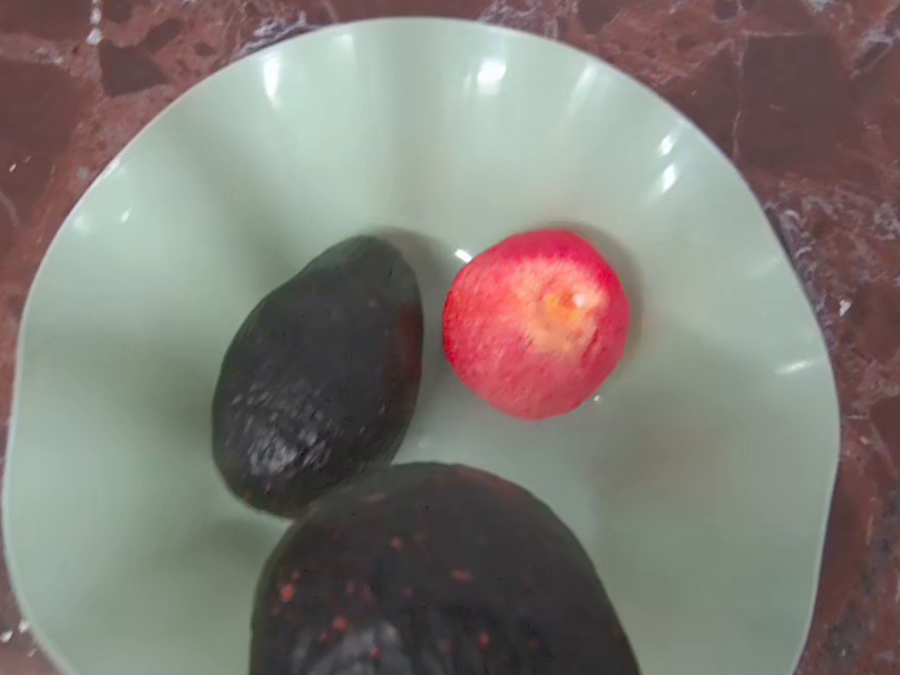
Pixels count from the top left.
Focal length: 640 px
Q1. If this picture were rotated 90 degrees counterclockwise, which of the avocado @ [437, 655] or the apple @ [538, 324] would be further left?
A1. The apple.

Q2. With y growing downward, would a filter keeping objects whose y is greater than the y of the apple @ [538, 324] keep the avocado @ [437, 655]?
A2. Yes.

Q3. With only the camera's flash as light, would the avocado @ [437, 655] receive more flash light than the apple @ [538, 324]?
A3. Yes.

